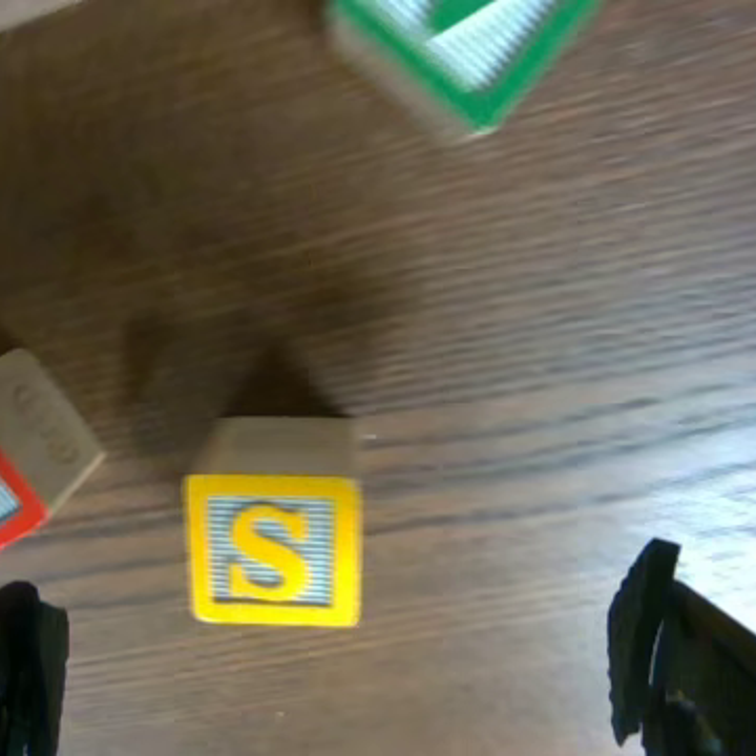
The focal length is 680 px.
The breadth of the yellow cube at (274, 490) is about 31 millimeters.
